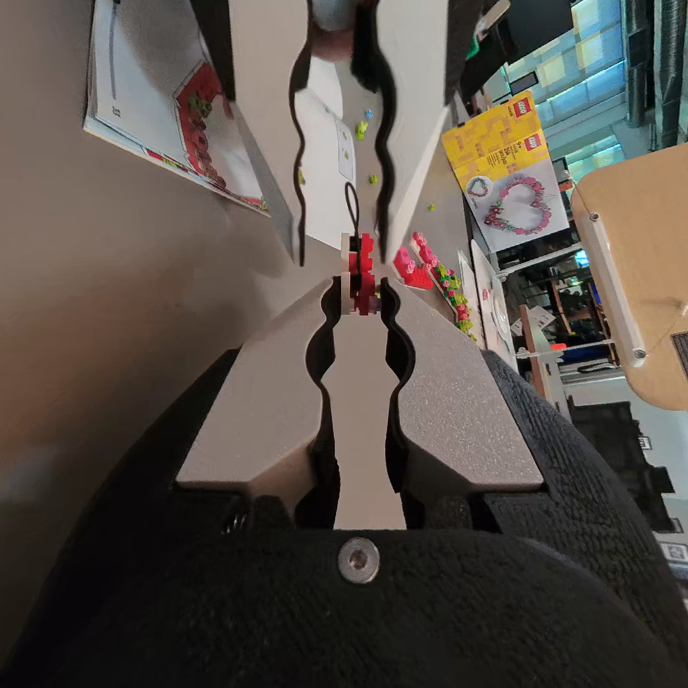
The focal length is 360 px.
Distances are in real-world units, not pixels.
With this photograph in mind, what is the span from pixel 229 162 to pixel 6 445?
0.139 metres

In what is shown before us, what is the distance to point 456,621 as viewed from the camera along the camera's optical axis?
4.7 centimetres

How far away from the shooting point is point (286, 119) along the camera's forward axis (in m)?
0.120

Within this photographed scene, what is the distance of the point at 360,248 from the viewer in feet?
0.457

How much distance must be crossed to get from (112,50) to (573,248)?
584 mm

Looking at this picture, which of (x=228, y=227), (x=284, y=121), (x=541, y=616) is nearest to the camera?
(x=541, y=616)

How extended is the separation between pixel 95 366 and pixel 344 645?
0.346 ft

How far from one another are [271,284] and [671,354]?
20.66 inches

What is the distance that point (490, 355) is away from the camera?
0.092 metres

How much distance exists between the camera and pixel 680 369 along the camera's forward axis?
43.5cm

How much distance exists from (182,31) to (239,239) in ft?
0.335

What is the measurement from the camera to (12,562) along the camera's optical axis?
0.308 feet

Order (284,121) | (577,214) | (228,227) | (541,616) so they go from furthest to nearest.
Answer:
(577,214)
(228,227)
(284,121)
(541,616)

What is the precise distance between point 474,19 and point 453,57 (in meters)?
0.013

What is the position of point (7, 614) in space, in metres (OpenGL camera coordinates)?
(-0.077, -0.061, -0.092)

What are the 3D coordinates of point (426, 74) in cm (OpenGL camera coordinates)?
(2.9, 9.6, -11.6)

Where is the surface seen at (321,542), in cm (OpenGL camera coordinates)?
(-0.3, -2.8, -5.5)

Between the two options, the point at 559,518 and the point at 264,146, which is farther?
the point at 264,146

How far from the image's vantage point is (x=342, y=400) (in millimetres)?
207

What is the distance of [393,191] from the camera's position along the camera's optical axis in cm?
13.4

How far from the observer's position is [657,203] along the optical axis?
0.448m

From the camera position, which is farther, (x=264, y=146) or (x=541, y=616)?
(x=264, y=146)

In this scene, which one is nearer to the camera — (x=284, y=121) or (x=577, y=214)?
(x=284, y=121)
